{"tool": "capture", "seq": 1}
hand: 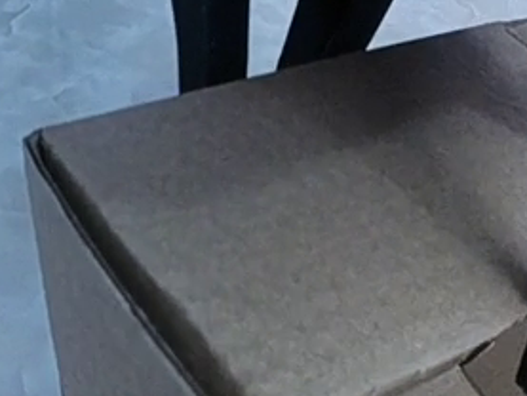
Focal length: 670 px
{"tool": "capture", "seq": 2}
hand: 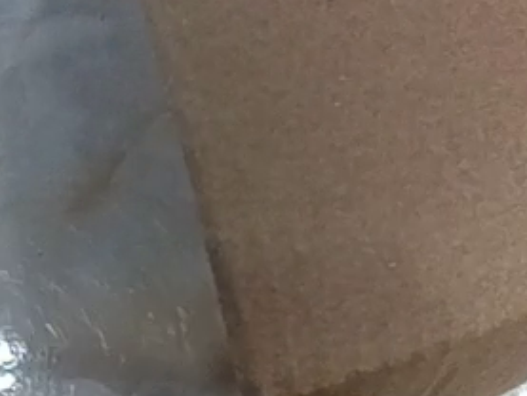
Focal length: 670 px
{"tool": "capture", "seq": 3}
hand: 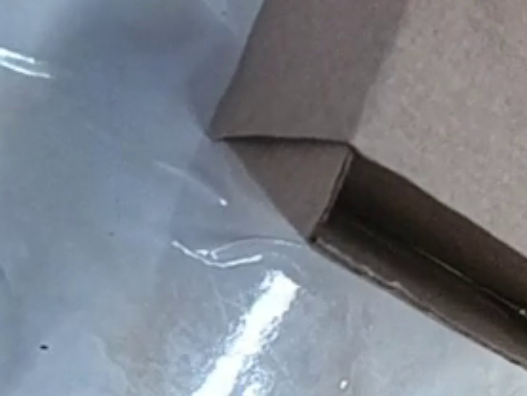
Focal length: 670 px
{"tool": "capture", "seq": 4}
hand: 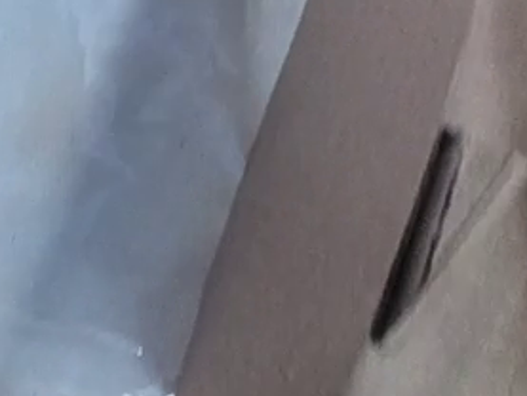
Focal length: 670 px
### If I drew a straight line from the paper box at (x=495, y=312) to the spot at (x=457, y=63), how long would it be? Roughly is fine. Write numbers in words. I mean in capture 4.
three centimetres

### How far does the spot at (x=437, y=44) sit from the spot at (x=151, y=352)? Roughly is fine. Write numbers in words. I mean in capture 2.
eight centimetres

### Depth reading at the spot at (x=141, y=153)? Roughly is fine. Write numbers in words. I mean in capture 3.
fourteen centimetres

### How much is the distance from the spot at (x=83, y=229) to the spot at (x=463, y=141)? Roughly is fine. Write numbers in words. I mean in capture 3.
eight centimetres

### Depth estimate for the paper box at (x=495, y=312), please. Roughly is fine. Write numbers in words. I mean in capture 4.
nine centimetres

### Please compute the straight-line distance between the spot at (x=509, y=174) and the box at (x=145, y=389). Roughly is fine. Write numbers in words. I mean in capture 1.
six centimetres

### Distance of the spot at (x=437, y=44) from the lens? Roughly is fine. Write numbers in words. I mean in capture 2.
nine centimetres

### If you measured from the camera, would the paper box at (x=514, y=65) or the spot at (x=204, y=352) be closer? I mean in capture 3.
the paper box at (x=514, y=65)

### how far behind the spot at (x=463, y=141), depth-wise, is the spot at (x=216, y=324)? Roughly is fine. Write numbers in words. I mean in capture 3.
five centimetres

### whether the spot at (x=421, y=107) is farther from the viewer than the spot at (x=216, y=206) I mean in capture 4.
no

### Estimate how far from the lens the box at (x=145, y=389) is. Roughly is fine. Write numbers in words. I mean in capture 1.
seven centimetres

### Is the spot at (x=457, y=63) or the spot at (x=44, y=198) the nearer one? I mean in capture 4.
the spot at (x=457, y=63)

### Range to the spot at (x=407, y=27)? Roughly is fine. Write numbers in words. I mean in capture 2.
nine centimetres

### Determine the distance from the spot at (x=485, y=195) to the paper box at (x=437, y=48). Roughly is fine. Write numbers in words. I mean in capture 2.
two centimetres

